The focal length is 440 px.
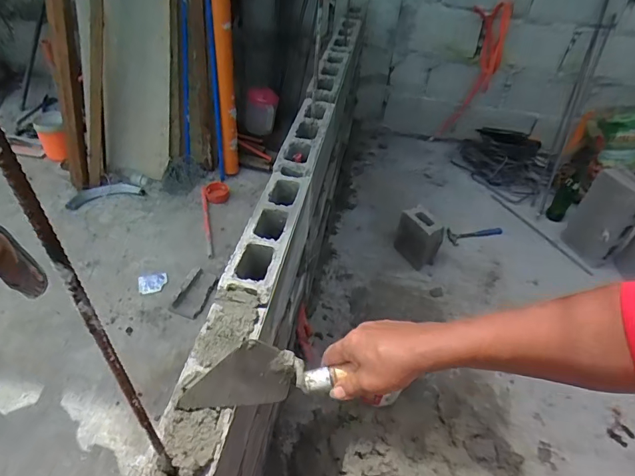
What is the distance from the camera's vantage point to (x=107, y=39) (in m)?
1.937

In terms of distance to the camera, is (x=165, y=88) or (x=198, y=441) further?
(x=165, y=88)

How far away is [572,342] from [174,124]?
6.959 ft

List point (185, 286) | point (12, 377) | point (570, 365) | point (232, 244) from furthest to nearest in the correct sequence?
1. point (232, 244)
2. point (185, 286)
3. point (12, 377)
4. point (570, 365)

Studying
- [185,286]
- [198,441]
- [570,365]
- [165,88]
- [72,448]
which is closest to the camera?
[570,365]

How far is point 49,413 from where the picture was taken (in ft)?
4.335

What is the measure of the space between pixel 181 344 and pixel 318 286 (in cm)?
54.8

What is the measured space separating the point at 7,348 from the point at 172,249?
2.227ft

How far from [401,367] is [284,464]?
959mm

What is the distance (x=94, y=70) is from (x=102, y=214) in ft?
2.135

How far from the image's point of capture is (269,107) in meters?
2.340

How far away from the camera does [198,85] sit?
2.113m

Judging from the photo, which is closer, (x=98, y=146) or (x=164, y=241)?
(x=164, y=241)

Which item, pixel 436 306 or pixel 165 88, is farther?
pixel 165 88

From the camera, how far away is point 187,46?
2038 mm

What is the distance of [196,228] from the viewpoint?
2029 mm

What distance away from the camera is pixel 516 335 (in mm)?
423

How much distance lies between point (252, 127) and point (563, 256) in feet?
5.464

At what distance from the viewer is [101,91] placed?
2.044 metres

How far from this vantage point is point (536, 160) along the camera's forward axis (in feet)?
7.723

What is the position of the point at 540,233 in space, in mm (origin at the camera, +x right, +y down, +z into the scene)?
(1033, -20, 2041)

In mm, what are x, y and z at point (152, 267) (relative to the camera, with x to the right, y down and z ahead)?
(-671, 121, 1797)

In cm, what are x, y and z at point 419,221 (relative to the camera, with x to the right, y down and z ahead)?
(41.0, -6.5, 177.1)
